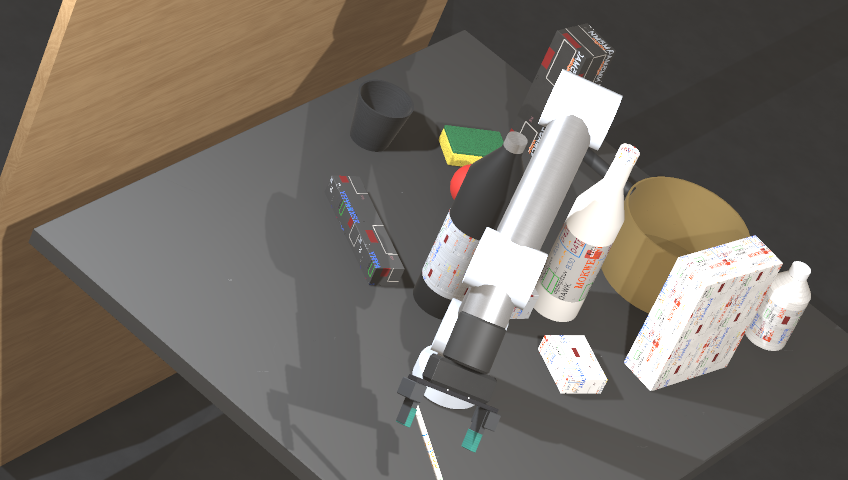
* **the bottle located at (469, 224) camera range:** 481cm
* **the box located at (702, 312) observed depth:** 488cm
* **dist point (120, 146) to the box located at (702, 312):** 87cm
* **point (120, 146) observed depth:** 493cm
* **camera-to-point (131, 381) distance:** 551cm
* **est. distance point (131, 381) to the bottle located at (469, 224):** 92cm
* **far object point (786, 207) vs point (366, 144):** Point (786, 207)
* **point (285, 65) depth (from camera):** 519cm
